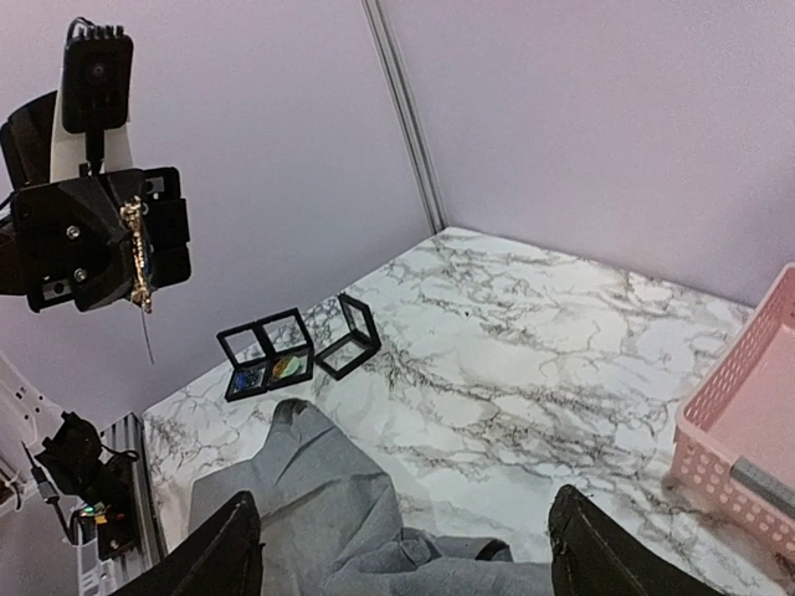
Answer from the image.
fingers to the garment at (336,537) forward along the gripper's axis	13.5cm
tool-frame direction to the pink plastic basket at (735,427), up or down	down
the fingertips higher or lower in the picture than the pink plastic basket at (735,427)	lower
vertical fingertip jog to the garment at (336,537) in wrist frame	22.2cm down
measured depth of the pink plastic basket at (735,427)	30.0cm
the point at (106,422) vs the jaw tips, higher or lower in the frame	higher
